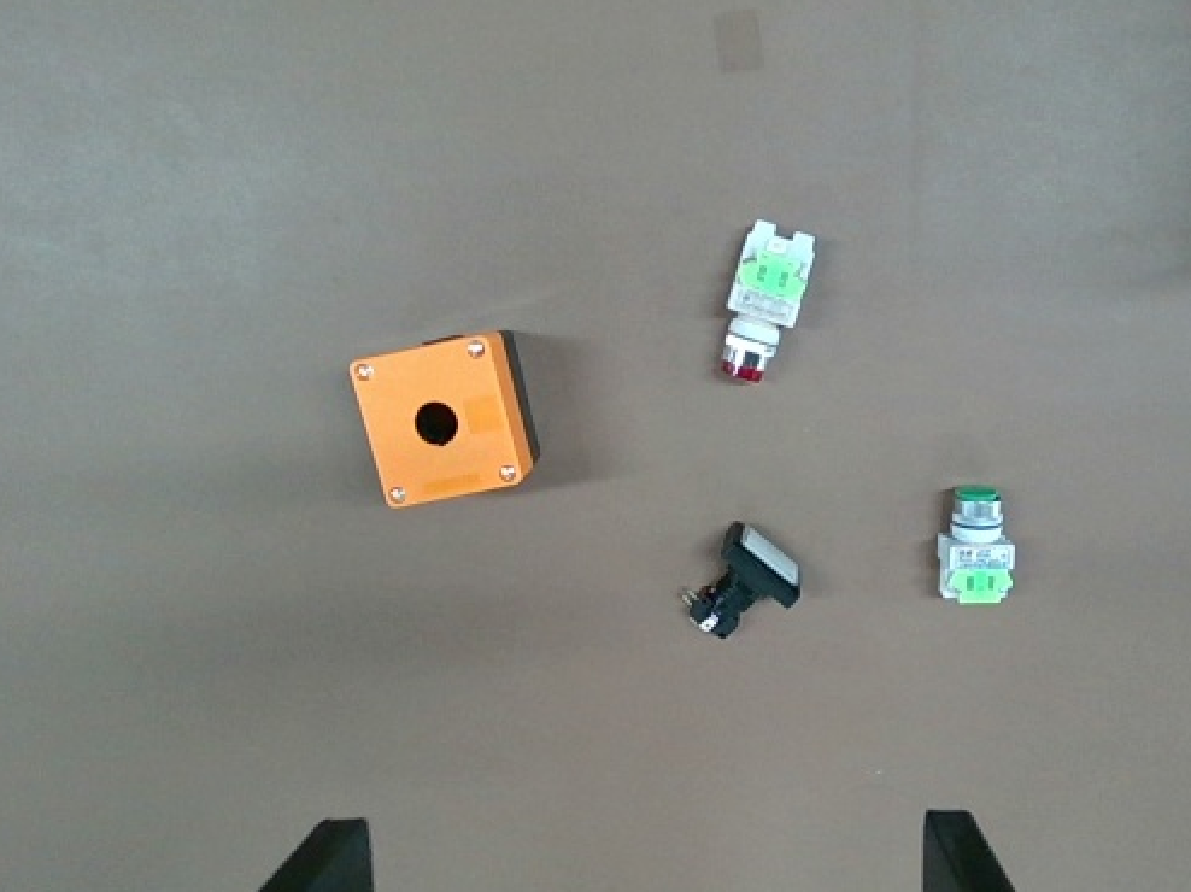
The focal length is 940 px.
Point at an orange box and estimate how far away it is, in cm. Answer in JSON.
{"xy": [447, 406], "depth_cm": 47.4}
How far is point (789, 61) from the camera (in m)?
0.490
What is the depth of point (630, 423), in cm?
53.2
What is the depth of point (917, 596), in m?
0.558
